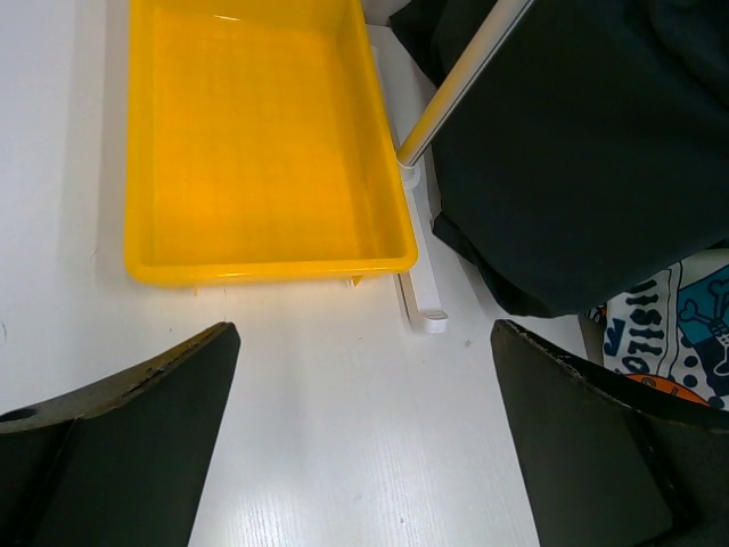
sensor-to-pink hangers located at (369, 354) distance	Can't see any pink hangers.
yellow tray in view	Yes.
